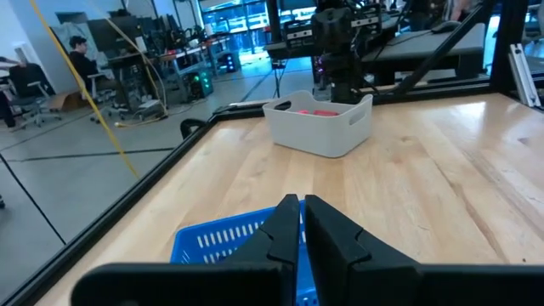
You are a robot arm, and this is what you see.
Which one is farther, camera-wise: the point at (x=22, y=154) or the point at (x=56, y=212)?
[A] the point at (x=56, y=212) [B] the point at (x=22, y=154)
[B] the point at (x=22, y=154)
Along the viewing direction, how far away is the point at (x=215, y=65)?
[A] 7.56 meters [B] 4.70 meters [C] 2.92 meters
[B] 4.70 meters
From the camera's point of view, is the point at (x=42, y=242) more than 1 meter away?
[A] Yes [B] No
[A] Yes
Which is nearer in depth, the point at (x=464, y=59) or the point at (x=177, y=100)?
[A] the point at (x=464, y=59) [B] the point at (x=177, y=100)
[A] the point at (x=464, y=59)
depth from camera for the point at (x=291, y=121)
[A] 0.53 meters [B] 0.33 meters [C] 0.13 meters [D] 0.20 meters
[A] 0.53 meters
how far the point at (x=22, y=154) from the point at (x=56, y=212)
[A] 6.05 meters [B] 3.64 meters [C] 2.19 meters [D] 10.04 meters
[C] 2.19 meters
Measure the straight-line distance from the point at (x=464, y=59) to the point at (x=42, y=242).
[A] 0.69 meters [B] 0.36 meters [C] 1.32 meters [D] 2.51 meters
[D] 2.51 meters
